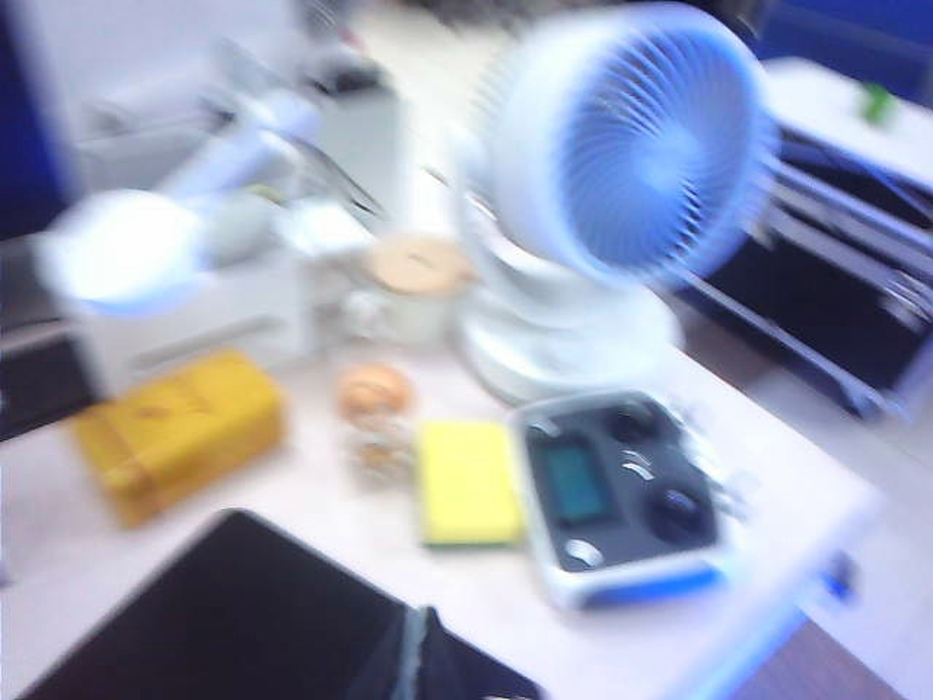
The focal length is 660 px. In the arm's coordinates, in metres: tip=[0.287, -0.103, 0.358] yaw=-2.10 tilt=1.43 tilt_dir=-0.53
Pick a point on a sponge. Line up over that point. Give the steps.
Sponge: at (468, 483)
Where the gripper would land: below the image
Offset right in the image ≈ 0.007 m
Offset up in the image ≈ 0.282 m
Image right, in the arm's axes = (cos(yaw), sin(yaw)) = (cos(-2.10), sin(-2.10)) = (-0.505, -0.863)
Image up, in the arm's axes = (-sin(yaw), cos(yaw)) = (0.863, -0.505)
Move = offset right × image right + offset up × image up = 0.007 × (-0.505, -0.863) + 0.282 × (0.863, -0.505) = (0.240, -0.148) m
New position = tip + move = (0.287, -0.103) + (0.240, -0.148) = (0.527, -0.251) m
Length of the move = √(0.240² + (-0.148)²) = 0.282 m
Lined up already (within 0.02 m)? 0.282 ≥ 0.02, so no
